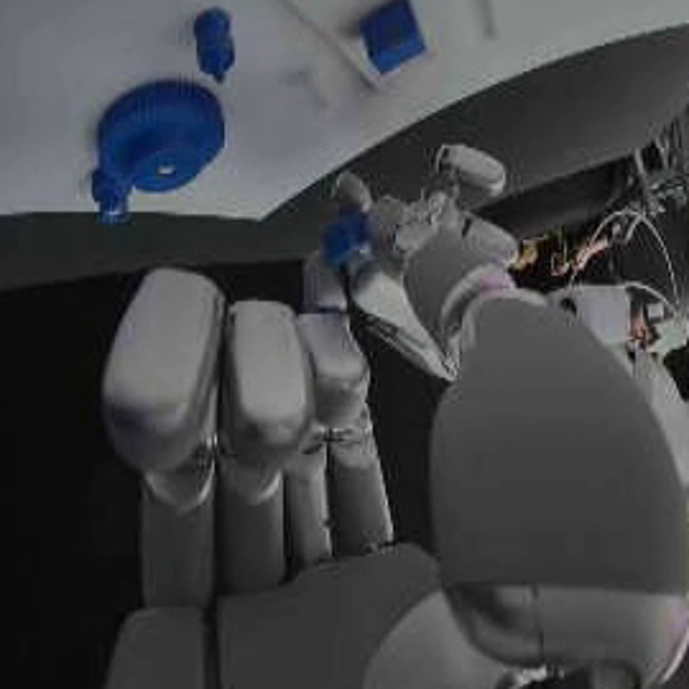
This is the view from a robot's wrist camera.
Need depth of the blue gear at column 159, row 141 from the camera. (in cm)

approx. 12.8cm

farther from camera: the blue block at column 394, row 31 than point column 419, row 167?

no

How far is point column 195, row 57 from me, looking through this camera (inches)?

approx. 4.5in

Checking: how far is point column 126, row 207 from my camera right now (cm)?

approx. 15.7cm

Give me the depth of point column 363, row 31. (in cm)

approx. 11.5cm

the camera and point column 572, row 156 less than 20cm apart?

no

